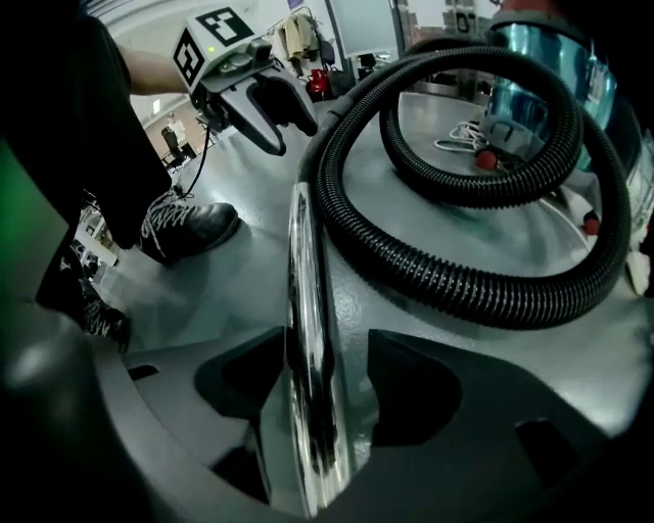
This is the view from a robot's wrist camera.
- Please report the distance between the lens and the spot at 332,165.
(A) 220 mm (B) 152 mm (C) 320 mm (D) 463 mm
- A
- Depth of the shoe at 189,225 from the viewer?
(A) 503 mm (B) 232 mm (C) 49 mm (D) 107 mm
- B
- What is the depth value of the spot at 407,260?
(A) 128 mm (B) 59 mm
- A
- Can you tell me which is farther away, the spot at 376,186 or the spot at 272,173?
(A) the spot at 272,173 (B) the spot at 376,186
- A
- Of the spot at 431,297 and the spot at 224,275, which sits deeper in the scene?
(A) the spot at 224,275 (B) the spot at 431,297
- A
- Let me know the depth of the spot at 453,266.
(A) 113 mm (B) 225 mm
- A
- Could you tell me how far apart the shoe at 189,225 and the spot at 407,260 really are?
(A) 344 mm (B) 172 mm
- A
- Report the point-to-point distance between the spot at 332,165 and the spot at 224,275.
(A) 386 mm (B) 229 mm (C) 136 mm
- B
